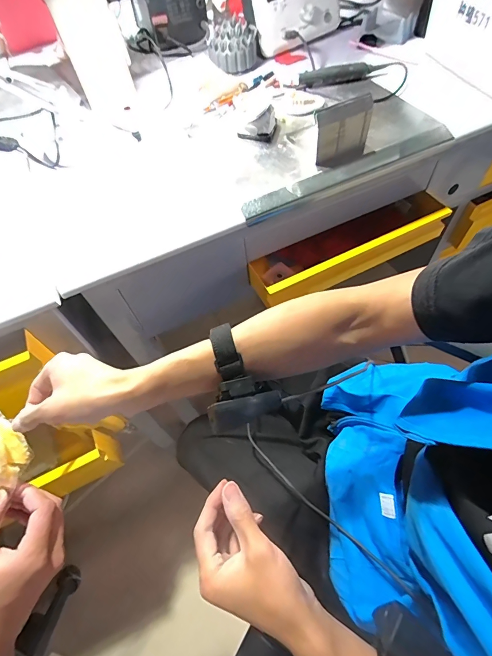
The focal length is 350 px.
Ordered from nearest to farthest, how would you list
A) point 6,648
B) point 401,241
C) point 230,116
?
point 6,648 → point 230,116 → point 401,241

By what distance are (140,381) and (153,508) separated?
1.16 metres

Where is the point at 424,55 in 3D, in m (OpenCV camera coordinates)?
(0.364, -0.555, 0.705)

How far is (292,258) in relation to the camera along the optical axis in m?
0.69

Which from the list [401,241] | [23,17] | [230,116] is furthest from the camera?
[23,17]

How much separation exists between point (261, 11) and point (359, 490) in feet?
2.93

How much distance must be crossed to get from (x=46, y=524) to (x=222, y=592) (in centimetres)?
18.4

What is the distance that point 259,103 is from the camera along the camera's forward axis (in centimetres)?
58.1

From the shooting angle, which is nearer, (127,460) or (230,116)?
(230,116)

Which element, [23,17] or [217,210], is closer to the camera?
[217,210]

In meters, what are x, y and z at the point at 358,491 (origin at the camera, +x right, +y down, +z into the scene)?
(0.155, 0.226, 0.480)

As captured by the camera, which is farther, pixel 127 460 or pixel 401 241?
pixel 127 460

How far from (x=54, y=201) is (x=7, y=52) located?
0.70m

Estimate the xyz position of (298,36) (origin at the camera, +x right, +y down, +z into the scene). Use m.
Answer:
(0.106, -0.587, 0.699)

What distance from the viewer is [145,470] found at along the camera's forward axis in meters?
1.26

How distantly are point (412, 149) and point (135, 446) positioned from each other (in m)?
1.19

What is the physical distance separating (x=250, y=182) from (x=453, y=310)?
43.2 centimetres

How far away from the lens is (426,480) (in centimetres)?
34.0

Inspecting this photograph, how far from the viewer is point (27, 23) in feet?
3.89

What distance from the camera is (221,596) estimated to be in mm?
284

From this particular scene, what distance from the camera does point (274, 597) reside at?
0.28 metres

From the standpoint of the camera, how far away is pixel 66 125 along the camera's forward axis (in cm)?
63.2

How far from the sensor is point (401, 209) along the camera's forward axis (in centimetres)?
72.6
